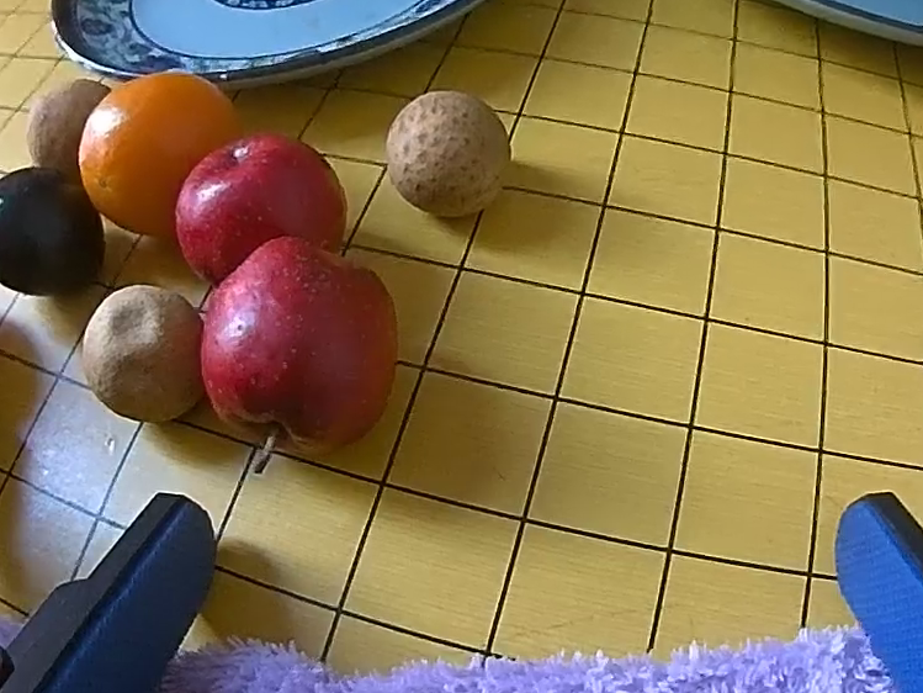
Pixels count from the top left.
Q: Jaw opening for the small tan fruit at pixel <449, 153>? Tell me briefly.
A: It measures about 1 in.
Q: which of the yellow grid board at pixel <784, 264> and the red apple at pixel <297, 348> does the camera see from farther away
Tell me briefly.
A: The farther one is the yellow grid board.
